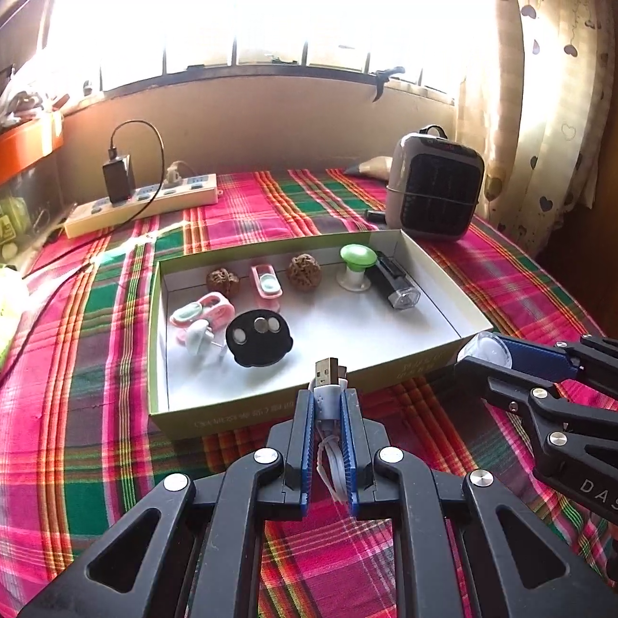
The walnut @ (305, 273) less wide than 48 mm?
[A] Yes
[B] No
A
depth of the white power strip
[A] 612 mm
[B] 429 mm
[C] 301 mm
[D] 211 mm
C
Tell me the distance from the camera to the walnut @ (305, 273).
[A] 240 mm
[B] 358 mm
A
